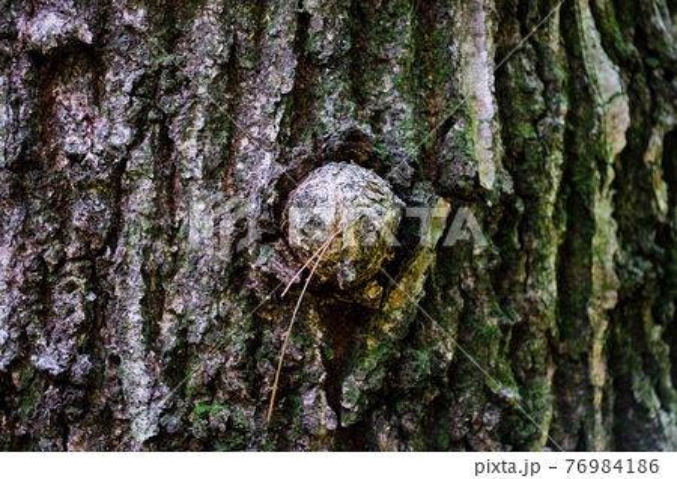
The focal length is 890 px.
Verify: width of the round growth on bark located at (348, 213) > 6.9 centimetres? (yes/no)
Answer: no
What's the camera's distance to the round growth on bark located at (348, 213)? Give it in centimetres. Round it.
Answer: It's about 39 centimetres away.
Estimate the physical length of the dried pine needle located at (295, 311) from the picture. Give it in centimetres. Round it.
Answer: 9 centimetres or so.
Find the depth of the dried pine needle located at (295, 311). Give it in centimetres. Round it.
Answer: Roughly 41 centimetres.
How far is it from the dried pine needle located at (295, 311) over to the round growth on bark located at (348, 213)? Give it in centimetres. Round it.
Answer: 5 centimetres or so.
